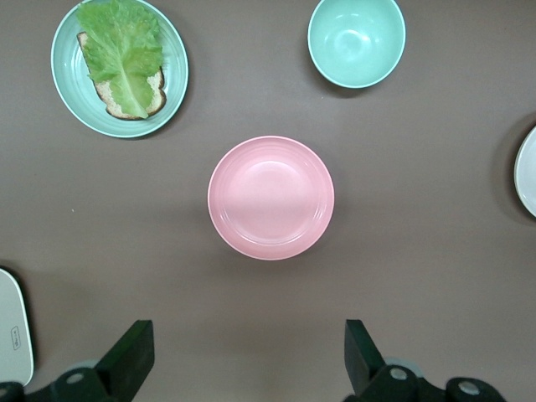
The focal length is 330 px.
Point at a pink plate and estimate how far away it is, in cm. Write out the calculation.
Position in the image: (270, 188)
Endpoints: (226, 242), (314, 154)
Size in the image = √((314 - 226)² + (242 - 154)²) = 124 px
True size ≈ 19.4 cm
Depth = focal length · true size / size in the image = 330 · 19.4 / 124 = 51.6 cm
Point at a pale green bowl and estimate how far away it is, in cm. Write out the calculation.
Position in the image: (356, 37)
Endpoints: (308, 43), (404, 43)
Size in the image = 404 - 308 = 96 px
True size ≈ 13.1 cm
Depth = focal length · true size / size in the image = 330 · 13.1 / 96 = 45.0 cm
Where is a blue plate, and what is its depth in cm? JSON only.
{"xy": [75, 87], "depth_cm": 48.0}
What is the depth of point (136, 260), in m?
0.547
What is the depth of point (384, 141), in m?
0.514
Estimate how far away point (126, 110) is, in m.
0.463
